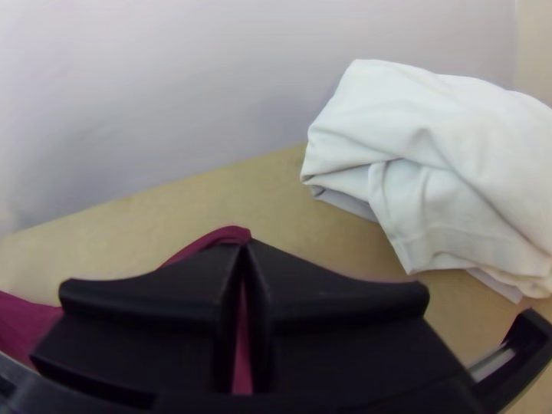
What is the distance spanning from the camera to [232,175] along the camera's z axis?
14.38 inches

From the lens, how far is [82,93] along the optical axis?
33.1 centimetres

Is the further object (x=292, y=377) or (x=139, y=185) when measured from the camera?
(x=139, y=185)

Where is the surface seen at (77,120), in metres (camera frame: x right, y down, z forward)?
(-0.365, -0.151, 0.364)

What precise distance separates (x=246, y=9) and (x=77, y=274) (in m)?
0.473

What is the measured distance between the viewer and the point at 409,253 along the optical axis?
18.0 centimetres

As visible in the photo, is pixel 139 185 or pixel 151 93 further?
pixel 139 185

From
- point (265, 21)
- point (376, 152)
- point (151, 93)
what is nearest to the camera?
point (376, 152)

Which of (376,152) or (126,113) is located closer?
(376,152)

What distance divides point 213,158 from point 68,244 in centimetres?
32.3

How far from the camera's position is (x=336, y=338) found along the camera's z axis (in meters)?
0.041

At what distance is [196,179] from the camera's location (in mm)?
385

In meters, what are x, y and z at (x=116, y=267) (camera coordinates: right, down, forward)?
(-0.212, 0.089, 0.304)

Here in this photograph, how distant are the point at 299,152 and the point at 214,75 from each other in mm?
179

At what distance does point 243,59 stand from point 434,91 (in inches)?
10.96

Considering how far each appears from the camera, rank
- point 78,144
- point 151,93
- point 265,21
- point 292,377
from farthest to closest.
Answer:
point 78,144 > point 151,93 > point 265,21 > point 292,377

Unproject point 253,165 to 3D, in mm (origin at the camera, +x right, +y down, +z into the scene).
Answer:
(-32, -59, 370)

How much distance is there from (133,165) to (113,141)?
6.4 centimetres

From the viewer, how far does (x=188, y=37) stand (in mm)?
309

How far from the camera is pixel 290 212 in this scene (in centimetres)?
29.7

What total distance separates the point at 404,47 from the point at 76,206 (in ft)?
2.589

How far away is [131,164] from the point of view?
0.456 metres

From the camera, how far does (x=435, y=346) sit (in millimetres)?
36
